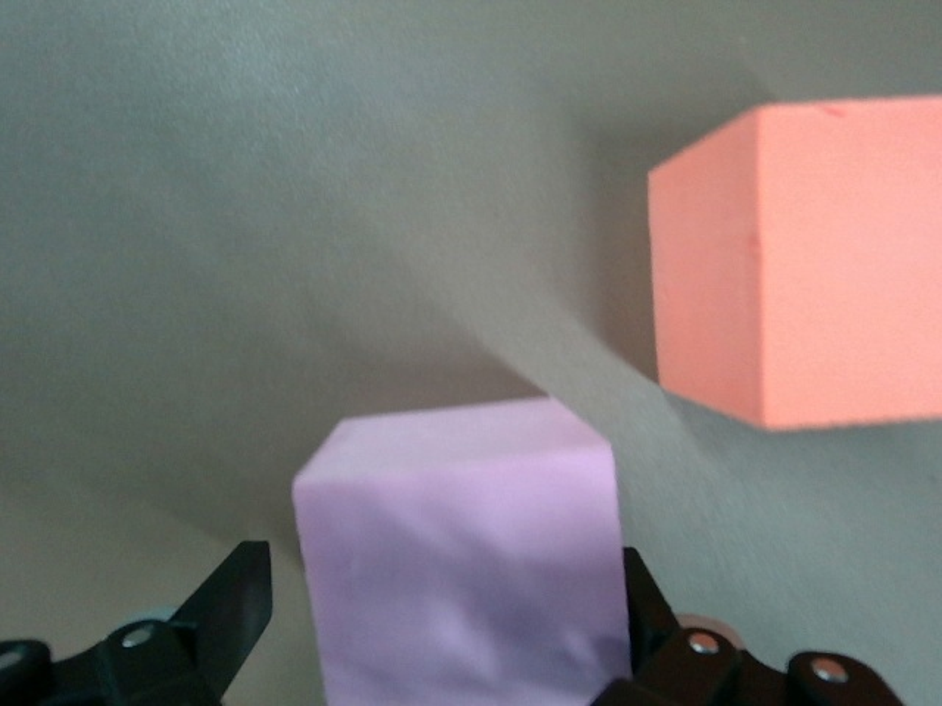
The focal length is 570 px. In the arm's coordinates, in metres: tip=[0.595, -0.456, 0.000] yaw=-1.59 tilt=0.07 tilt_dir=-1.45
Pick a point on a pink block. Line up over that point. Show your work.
Pink block: at (462, 559)
Going straight down, the gripper lands at: (439, 574)
Offset right in the picture: about 0.005 m
Offset up in the picture: about 0.028 m
Picture right, in the arm's axes = (cos(yaw), sin(yaw)) = (cos(-1.59), sin(-1.59)) = (-0.019, -1.000)
Picture up, in the arm's axes = (-sin(yaw), cos(yaw)) = (1.000, -0.019)
Move = offset right * picture right + offset up * picture up = 0.005 * (-0.019, -1.000) + 0.028 * (1.000, -0.019) = (0.028, -0.006) m
New position = tip + move = (0.595, -0.456) + (0.028, -0.006) = (0.623, -0.462) m
Distance to move = sqrt(0.028^2 + (-0.006)^2) = 0.029 m
Lined up before the move (within 0.02 m)? 0.029 >= 0.02, so no
